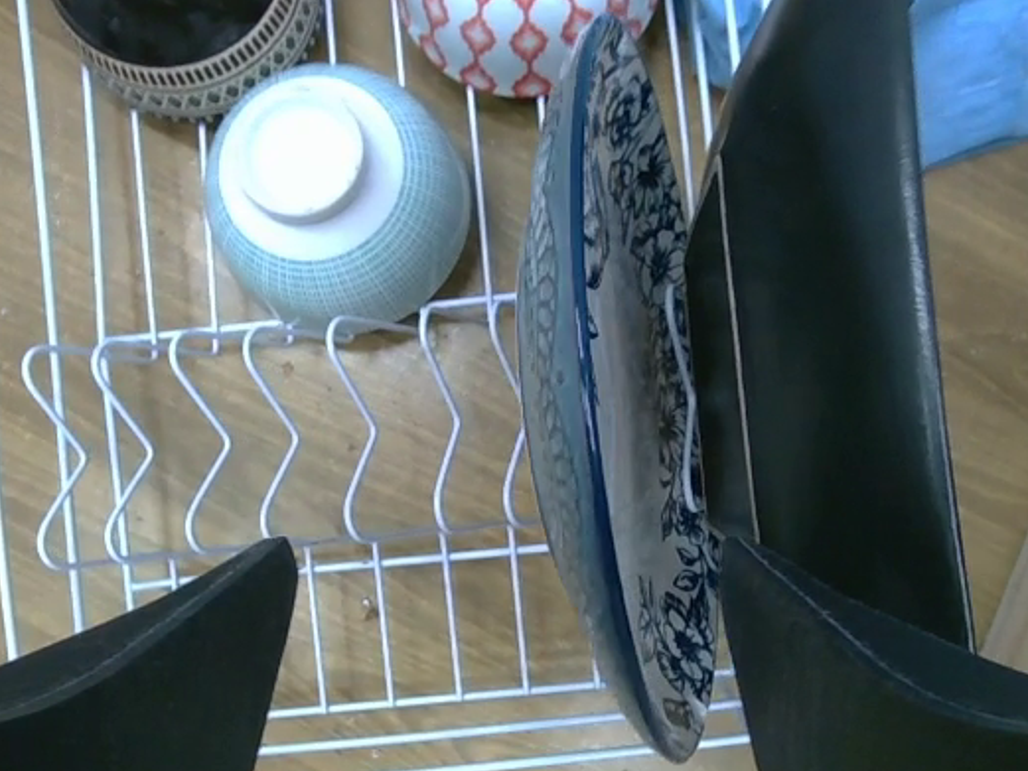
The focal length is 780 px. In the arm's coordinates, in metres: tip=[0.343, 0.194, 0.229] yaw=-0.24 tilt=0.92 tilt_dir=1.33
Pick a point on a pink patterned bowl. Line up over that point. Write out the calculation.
Pink patterned bowl: pixel (498, 34)
Going straight down, the gripper lands at: (521, 519)
Error right in the picture ~ -0.007 m
Error up in the picture ~ 0.193 m
Picture right, in the arm's axes = (cos(yaw), sin(yaw)) = (cos(-0.24), sin(-0.24)) = (0.971, -0.238)
Picture up, in the arm's axes = (-sin(yaw), cos(yaw)) = (0.238, 0.971)
Move = error right * picture right + error up * picture up = -0.007 * (0.971, -0.238) + 0.193 * (0.238, 0.971) = (0.039, 0.189) m
New position = tip + move = (0.343, 0.194) + (0.039, 0.189) = (0.382, 0.383) m
Length of the move = sqrt(0.039**2 + 0.189**2) = 0.193 m
Lined up before moving (within 0.02 m)? 0.193 >= 0.02, so no
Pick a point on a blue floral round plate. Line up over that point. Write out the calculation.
Blue floral round plate: pixel (616, 582)
Going straight down, the gripper lands at: (521, 519)
Error right in the picture ~ 0.021 m
Error up in the picture ~ -0.005 m
Picture right, in the arm's axes = (cos(yaw), sin(yaw)) = (cos(-0.24), sin(-0.24)) = (0.971, -0.238)
Picture up, in the arm's axes = (-sin(yaw), cos(yaw)) = (0.238, 0.971)
Move = error right * picture right + error up * picture up = 0.021 * (0.971, -0.238) + (-0.005) * (0.238, 0.971) = (0.019, -0.010) m
New position = tip + move = (0.343, 0.194) + (0.019, -0.010) = (0.362, 0.184) m
Length of the move = sqrt(0.019**2 + (-0.010)**2) = 0.021 m
Lined up before moving (within 0.02 m)? 0.021 >= 0.02, so no
